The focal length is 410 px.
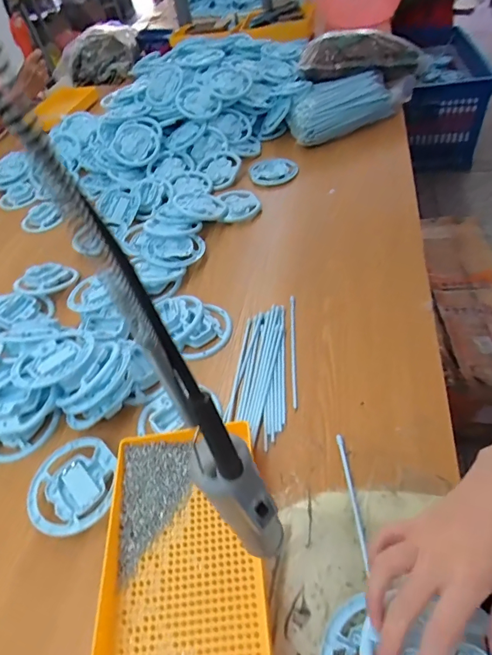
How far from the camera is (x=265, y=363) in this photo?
0.553m

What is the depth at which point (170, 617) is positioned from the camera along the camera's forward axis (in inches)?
14.34

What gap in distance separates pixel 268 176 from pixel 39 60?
92.2 cm

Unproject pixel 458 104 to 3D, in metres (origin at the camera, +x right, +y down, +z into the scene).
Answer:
(1.034, -1.090, 1.994)

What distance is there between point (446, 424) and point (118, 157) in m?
0.810

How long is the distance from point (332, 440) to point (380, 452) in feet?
0.173

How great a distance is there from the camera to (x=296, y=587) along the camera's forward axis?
375 millimetres

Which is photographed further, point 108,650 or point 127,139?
point 127,139

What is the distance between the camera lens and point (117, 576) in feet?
1.284

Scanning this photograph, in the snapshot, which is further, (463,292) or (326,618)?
(463,292)

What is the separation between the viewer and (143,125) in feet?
2.991

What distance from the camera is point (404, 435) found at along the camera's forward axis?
452 millimetres

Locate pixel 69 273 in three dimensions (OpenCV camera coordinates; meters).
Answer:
(-0.314, -0.096, 0.728)

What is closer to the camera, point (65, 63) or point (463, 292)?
point (463, 292)

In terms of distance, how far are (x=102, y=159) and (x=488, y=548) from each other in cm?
93.9

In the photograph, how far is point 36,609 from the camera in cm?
42.6

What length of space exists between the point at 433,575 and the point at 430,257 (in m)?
1.164

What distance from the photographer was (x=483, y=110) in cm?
208.1

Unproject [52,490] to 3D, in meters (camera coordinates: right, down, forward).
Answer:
(-0.219, 0.185, 0.461)

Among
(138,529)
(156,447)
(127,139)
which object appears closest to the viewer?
(138,529)

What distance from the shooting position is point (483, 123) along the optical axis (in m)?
2.123

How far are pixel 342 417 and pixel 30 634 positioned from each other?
0.394 meters

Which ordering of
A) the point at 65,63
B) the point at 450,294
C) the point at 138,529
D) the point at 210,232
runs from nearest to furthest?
the point at 138,529
the point at 210,232
the point at 450,294
the point at 65,63
